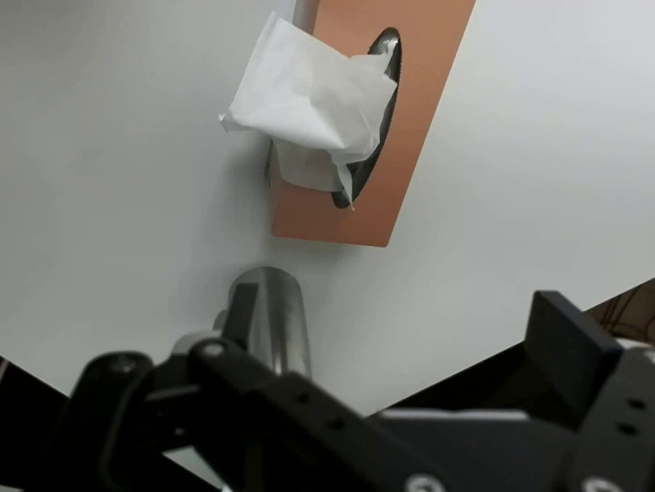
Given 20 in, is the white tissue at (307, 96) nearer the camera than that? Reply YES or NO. YES.
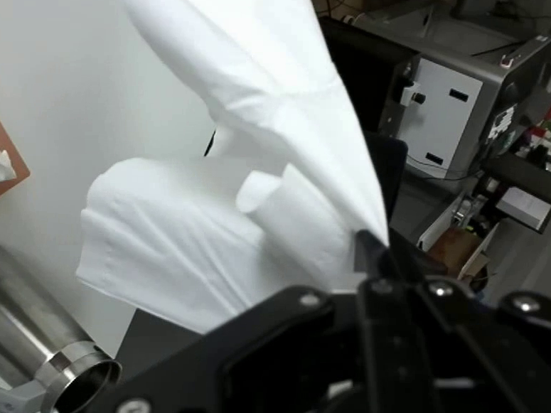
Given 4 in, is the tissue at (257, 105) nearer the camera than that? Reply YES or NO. NO.
